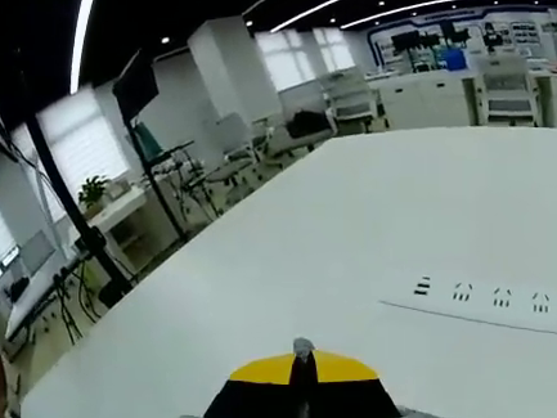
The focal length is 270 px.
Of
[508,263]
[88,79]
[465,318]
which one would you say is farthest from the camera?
[88,79]

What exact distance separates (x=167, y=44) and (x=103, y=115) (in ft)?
5.374

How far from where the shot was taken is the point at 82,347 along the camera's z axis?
37.0 centimetres

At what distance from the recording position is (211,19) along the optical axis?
3555 millimetres

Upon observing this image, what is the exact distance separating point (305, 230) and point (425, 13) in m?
6.879

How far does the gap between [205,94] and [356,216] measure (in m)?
4.923

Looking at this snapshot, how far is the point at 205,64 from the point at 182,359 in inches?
180.35

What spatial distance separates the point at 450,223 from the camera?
1.002 feet

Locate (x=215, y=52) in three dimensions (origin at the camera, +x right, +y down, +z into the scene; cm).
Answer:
(-100.6, -245.7, 366.8)

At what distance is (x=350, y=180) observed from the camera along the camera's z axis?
0.545 m

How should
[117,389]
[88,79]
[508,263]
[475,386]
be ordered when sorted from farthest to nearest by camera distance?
[88,79], [117,389], [508,263], [475,386]

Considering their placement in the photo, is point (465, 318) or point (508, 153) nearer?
point (465, 318)

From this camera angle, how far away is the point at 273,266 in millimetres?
382

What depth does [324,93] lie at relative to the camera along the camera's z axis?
2.519 m

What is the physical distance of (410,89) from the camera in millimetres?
2049

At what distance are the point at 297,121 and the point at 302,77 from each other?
3.786 m

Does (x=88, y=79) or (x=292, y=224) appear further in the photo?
(x=88, y=79)

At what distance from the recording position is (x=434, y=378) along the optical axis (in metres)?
0.154

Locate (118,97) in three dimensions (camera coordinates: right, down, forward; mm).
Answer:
(-1066, -762, 1482)

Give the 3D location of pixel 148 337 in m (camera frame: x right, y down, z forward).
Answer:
(-0.195, 0.184, 0.336)

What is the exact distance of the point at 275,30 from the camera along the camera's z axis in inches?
197.37

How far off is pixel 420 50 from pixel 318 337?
5.933 m

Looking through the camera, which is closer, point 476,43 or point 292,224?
point 292,224
